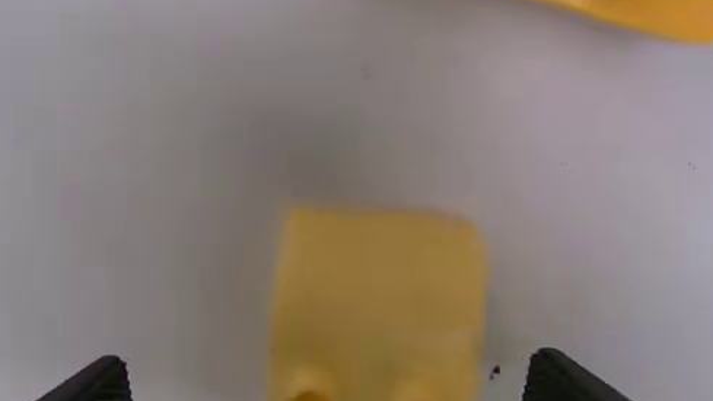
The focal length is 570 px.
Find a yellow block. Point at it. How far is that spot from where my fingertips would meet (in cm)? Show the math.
Where the fingertips would meet: pixel (329, 385), depth ≈ 9.5 cm
Yellow block: pixel (373, 336), depth ≈ 8.4 cm
Ahead = object depth − fingertip depth = 8.4 − 9.5 = -1.1 cm
Right of the fingertips ≈ 0.7 cm
Down from the fingertips ≈ -1.1 cm
Straight-line distance = √(ahead² + right² + down²) = √((-1.1)² + 0.7² + (-1.1)²) = 1.7 cm
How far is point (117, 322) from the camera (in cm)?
11.1
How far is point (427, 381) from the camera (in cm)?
8.3
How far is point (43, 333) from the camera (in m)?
0.113
